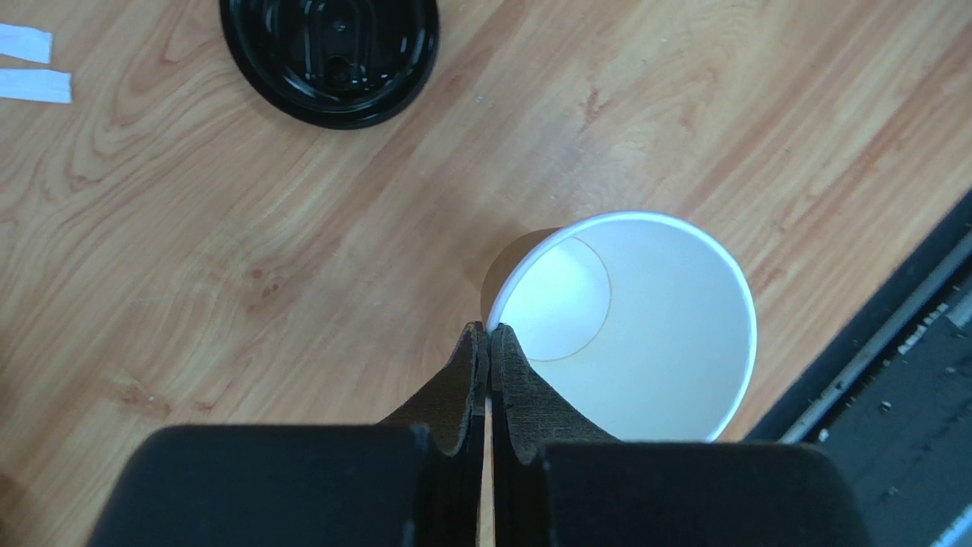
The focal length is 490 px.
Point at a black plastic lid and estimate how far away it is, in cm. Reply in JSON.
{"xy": [330, 52], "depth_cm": 22.4}
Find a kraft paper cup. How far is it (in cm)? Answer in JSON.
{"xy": [650, 330], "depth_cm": 18.9}
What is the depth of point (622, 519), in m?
0.030
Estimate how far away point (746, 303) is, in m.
0.150
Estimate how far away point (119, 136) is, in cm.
23.7
